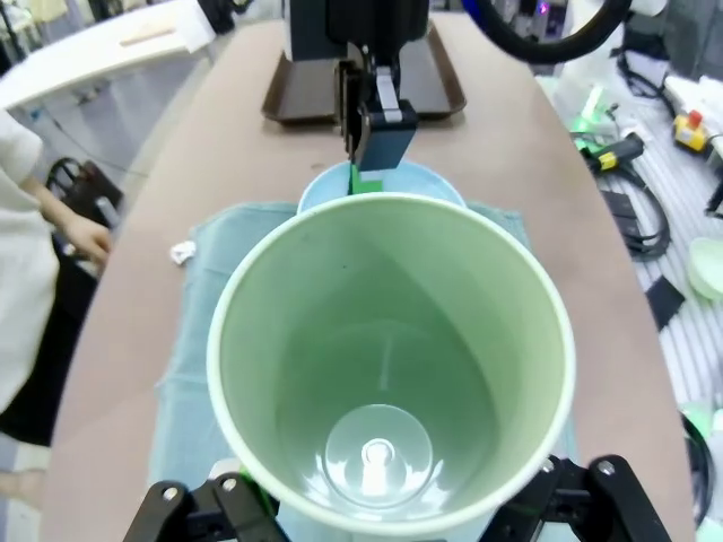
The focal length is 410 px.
(1) Distance of the spot at pixel (x=70, y=25) relative to the spot at pixel (x=242, y=78) in feet?
Solution: Approximately 9.7 ft
(2) Depth of the spot at pixel (x=70, y=25) from the viewer in feet?
Solution: Approximately 7.0 ft
(3) quick q: the spot at pixel (x=658, y=299) under 1.1 ft from the cam? Write 1 for yes and 0 for no.
Solution: 0
(4) How far away does the spot at pixel (x=242, y=78) sit from the point where this was shot in feet?
Solution: Approximately 2.1 ft
(5) In this picture, how far from the camera is the spot at pixel (x=172, y=105) in feet?
Solution: Approximately 7.9 ft
(6) Depth reading at the spot at pixel (x=348, y=98) in feet?
Solution: Approximately 0.8 ft
(7) depth from camera for the spot at pixel (x=176, y=84)
Use feet.
Solution: Approximately 8.5 ft
